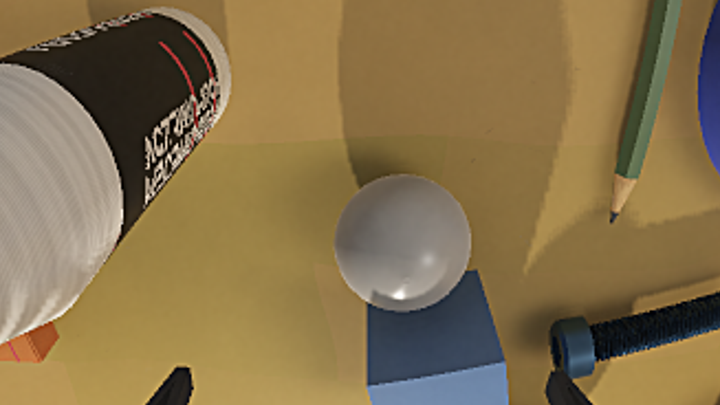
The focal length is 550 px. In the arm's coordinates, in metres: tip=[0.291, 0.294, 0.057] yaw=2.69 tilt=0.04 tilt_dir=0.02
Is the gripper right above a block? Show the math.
Block: at (439, 386)
Where the gripper would land: (372, 302)
Error right in the picture ≈ 0.020 m
Error up in the picture ≈ -0.015 m
Picture right, in the arm's axes = (cos(yaw), sin(yaw)) = (cos(2.69), sin(2.69)) = (-0.900, 0.436)
Picture up, in the arm's axes = (-sin(yaw), cos(yaw)) = (-0.436, -0.900)
Move = error right × picture right + error up × picture up = 0.020 × (-0.900, 0.436) + (-0.015) × (-0.436, -0.900) = (-0.011, 0.022) m
Goal = tip + move = (0.291, 0.294) + (-0.011, 0.022) = (0.280, 0.316) m
Length of the move = √((-0.011)² + 0.022²) = 0.025 m
Lined up (within 0.02 m)? 0.025 ≥ 0.02, so no
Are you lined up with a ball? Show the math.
Ball: at (401, 243)
Where the gripper would land: (372, 302)
Error right in the picture ≈ 0.006 m
Error up in the picture ≈ 0.029 m
Picture right, in the arm's axes = (cos(yaw), sin(yaw)) = (cos(2.69), sin(2.69)) = (-0.900, 0.436)
Picture up, in the arm's axes = (-sin(yaw), cos(yaw)) = (-0.436, -0.900)
Move = error right × picture right + error up × picture up = 0.006 × (-0.900, 0.436) + 0.029 × (-0.436, -0.900) = (-0.018, -0.023) m
Goal = tip + move = (0.291, 0.294) + (-0.018, -0.023) = (0.273, 0.271) m
Length of the move = √((-0.018)² + (-0.023)²) = 0.029 m
Lined up (within 0.02 m)? 0.029 ≥ 0.02, so no
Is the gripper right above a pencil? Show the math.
Pencil: at (652, 67)
Where the gripper would land: (372, 302)
Error right in the picture ≈ 0.089 m
Error up in the picture ≈ 0.076 m
Picture right, in the arm's axes = (cos(yaw), sin(yaw)) = (cos(2.69), sin(2.69)) = (-0.900, 0.436)
Picture up, in the arm's axes = (-sin(yaw), cos(yaw)) = (-0.436, -0.900)
Move = error right × picture right + error up × picture up = 0.089 × (-0.900, 0.436) + 0.076 × (-0.436, -0.900) = (-0.113, -0.030) m
Goal = tip + move = (0.291, 0.294) + (-0.113, -0.030) = (0.178, 0.264) m
Length of the move = √((-0.113)² + (-0.030)²) = 0.117 m
Lined up (within 0.02 m)? 0.117 ≥ 0.02, so no
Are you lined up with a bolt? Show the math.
Bolt: at (641, 331)
Where the gripper would land: (372, 302)
Error right in the picture ≈ 0.108 m
Error up in the picture ≈ -0.024 m
Picture right, in the arm's axes = (cos(yaw), sin(yaw)) = (cos(2.69), sin(2.69)) = (-0.900, 0.436)
Picture up, in the arm's axes = (-sin(yaw), cos(yaw)) = (-0.436, -0.900)
Move = error right × picture right + error up × picture up = 0.108 × (-0.900, 0.436) + (-0.024) × (-0.436, -0.900) = (-0.087, 0.069) m
Goal = tip + move = (0.291, 0.294) + (-0.087, 0.069) = (0.204, 0.363) m
Length of the move = √((-0.087)² + 0.069²) = 0.111 m
Lined up (within 0.02 m)? 0.111 ≥ 0.02, so no
